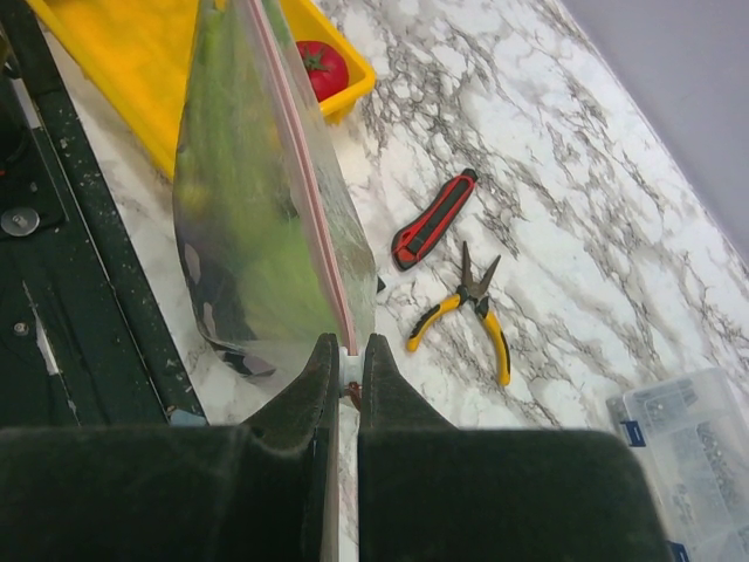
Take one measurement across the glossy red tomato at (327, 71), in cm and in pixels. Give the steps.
Physical size ≈ 6.2 cm
Endpoints: (316, 41), (336, 93)
Size in pixels = √((336 - 316)² + (93 - 41)²) = 56 px
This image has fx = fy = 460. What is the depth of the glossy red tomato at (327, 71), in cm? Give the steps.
Distance from the camera = focal length · physical size / size in pixels = 460 · 6.2 / 56 = 50.9 cm
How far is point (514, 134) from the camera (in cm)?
60.5
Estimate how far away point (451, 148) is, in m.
0.572
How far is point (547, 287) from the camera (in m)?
0.541
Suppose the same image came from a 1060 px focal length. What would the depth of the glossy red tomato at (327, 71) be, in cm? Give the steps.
Distance from the camera = focal length · physical size / size in pixels = 1060 · 6.2 / 56 = 117.4 cm
